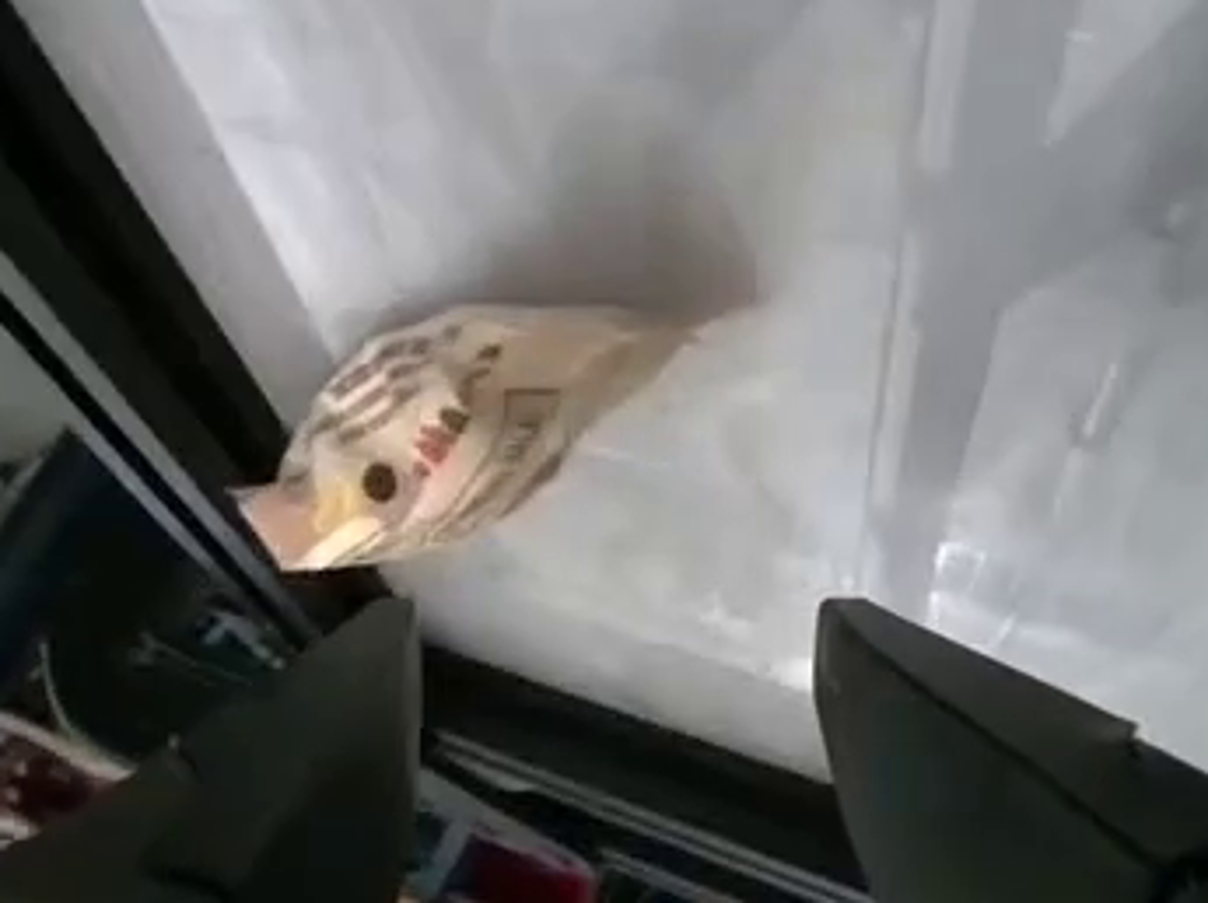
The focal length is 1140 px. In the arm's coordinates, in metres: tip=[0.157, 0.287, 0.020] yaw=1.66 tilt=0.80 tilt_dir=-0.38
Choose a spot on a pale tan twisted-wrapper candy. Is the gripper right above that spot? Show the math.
Pale tan twisted-wrapper candy: at (446, 435)
Where the gripper would land: (747, 411)
Error right in the image ≈ -0.024 m
Error up in the image ≈ 0.010 m (as if seen from straight overhead; perspective puts the point's pixel below the landing spot)
Image right, in the arm's axes = (cos(yaw), sin(yaw)) = (cos(1.66), sin(1.66)) = (-0.089, 0.996)
Image up, in the arm's axes = (-sin(yaw), cos(yaw)) = (-0.996, -0.089)
Move = error right * image right + error up * image up = -0.024 * (-0.089, 0.996) + 0.010 * (-0.996, -0.089) = (-0.008, -0.025) m
Target = tip + move = (0.157, 0.287) + (-0.008, -0.025) = (0.149, 0.262) m
Length of the move = sqrt((-0.008)^2 + (-0.025)^2) = 0.026 m
Lined up (within 0.02 m)? 0.026 >= 0.02, so no
